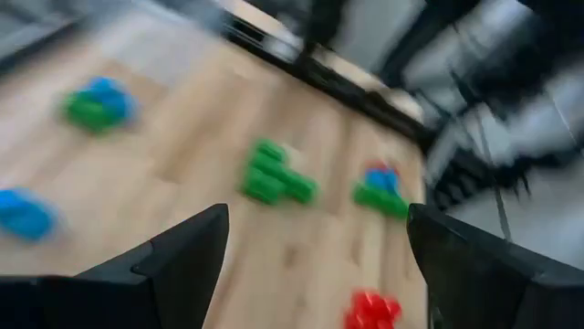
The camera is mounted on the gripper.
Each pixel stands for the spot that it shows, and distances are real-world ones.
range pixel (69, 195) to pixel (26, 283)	40.9 centimetres
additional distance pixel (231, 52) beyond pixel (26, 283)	59.9 centimetres
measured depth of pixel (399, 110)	74.7 centimetres
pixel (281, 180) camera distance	47.1 centimetres
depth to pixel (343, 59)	79.0 centimetres
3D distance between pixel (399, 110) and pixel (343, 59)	20.0 centimetres
